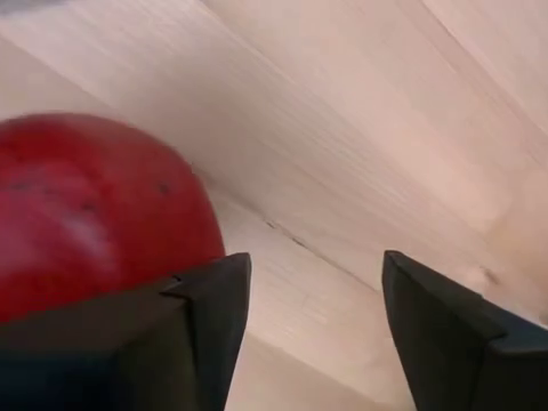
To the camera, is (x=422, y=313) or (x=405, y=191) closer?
(x=422, y=313)

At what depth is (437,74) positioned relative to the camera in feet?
0.455

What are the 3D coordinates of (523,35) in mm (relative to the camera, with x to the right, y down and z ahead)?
(96, -65, 138)

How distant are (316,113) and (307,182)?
0.027 meters

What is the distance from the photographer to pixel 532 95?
0.145m

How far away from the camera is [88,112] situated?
0.129 m

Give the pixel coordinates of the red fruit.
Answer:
(43, 217)

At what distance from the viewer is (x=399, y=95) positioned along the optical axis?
0.458 feet

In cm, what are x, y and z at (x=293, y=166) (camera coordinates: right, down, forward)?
(0.8, -1.5, 14.4)

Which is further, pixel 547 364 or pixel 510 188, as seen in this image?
pixel 510 188

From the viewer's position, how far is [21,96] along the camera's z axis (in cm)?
12.5

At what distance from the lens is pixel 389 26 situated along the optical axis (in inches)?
5.16

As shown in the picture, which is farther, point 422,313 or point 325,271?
point 325,271

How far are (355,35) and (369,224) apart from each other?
0.074 m

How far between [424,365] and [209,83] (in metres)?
0.109

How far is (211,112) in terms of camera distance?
134 mm

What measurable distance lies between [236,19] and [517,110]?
0.117m

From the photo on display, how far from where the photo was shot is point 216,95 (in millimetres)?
132
